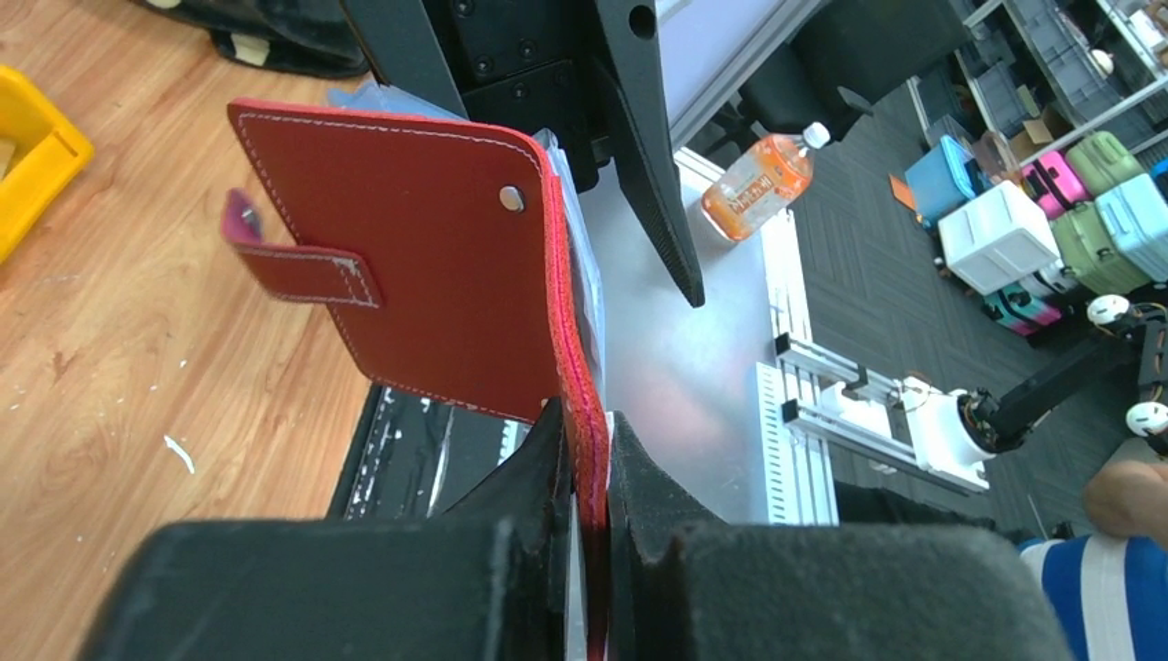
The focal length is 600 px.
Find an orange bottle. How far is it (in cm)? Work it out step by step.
Pixel: (765, 179)
Edges: (714, 225), (824, 128)
Size in the image = √((824 - 714)² + (225 - 128)²) = 147 px
Real size ≈ 19.9 cm
Depth = focal length × real size / size in the image = 600 × 19.9 / 147 = 81.2 cm
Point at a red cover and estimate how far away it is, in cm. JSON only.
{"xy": [383, 182], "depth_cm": 12.8}
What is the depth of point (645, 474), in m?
0.095
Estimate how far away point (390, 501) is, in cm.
48.9
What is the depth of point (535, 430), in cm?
12.0
